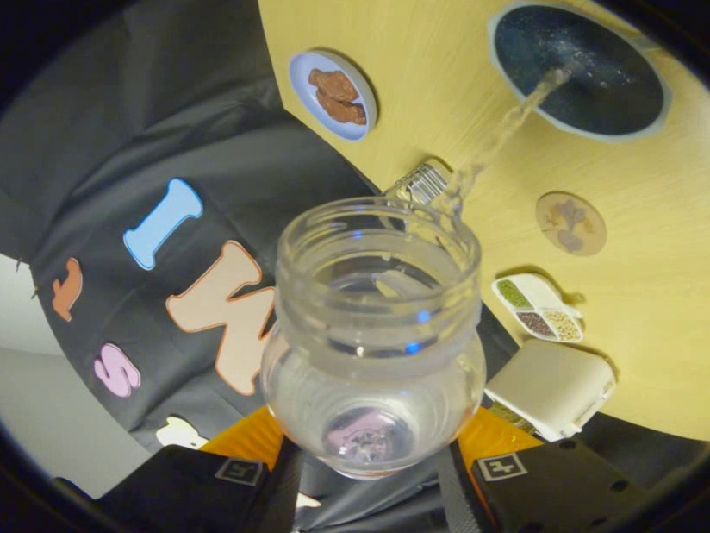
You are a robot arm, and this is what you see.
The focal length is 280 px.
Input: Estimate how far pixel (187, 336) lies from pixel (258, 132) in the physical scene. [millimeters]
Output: 666
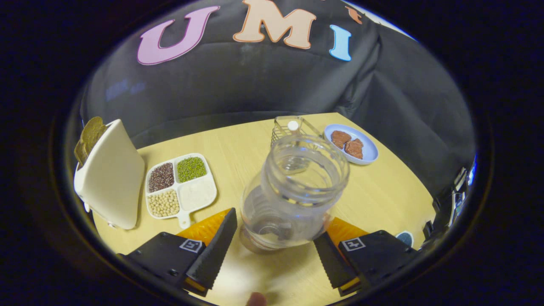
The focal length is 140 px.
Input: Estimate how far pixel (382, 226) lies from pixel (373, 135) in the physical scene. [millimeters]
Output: 841
